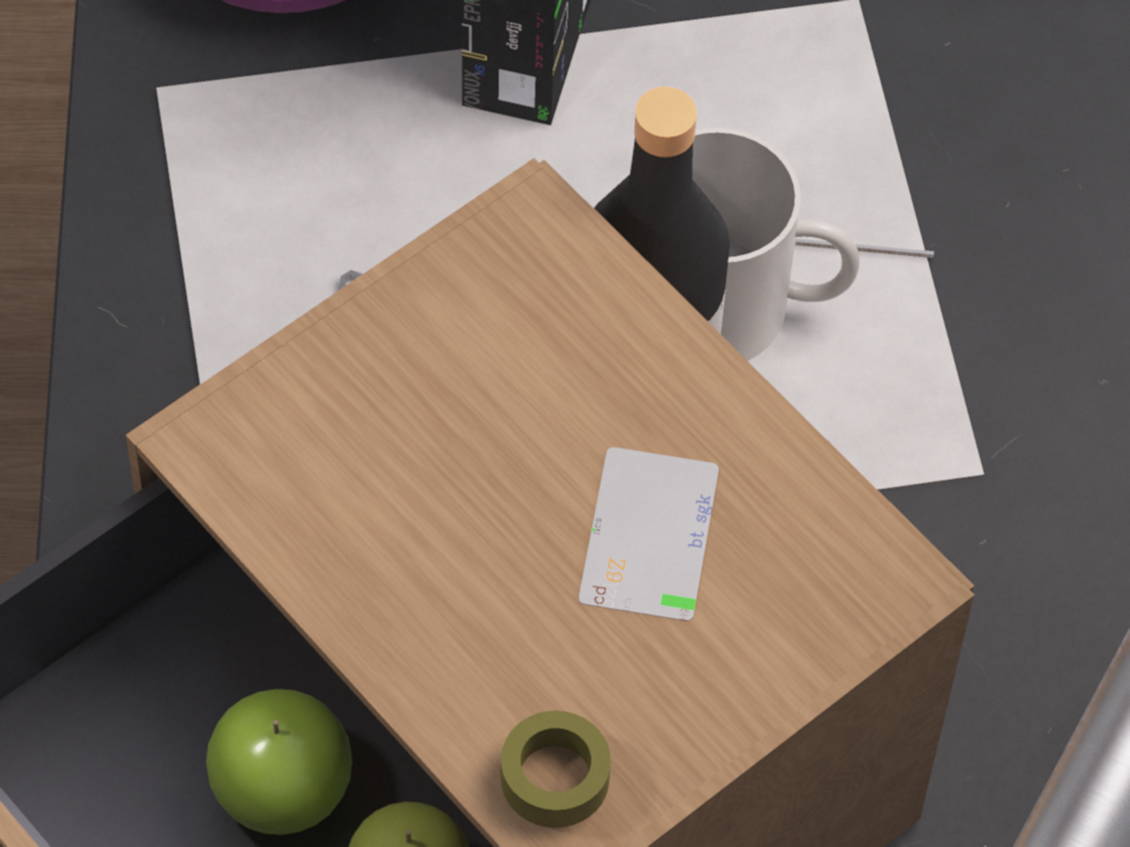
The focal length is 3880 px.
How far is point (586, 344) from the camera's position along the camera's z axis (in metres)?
1.878

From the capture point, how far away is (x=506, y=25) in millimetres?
2173

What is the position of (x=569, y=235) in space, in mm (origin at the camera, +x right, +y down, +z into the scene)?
(2, -93, 1911)

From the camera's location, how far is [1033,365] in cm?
217.2

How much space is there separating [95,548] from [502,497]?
19.8 cm

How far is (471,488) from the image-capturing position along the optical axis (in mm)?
1836

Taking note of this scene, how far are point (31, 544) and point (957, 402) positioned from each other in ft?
2.884

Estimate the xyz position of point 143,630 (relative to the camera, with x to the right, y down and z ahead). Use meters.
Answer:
(-0.209, 0.103, 1.924)

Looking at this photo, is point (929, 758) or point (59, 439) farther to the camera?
point (59, 439)

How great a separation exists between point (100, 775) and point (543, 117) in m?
0.542

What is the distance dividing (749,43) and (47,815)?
68.2cm

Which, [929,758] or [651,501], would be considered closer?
[651,501]

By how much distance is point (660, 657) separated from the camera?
1.792m

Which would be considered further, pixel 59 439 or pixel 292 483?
pixel 59 439

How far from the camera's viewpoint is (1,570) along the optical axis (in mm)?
2777

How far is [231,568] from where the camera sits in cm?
194.3

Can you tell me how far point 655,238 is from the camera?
193.9 cm
